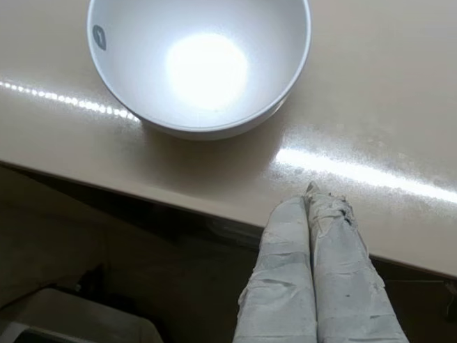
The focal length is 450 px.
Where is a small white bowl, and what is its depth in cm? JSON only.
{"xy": [199, 40], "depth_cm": 28.3}
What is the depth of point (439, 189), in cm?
29.5
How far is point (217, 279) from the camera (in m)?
1.24
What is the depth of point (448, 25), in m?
0.31
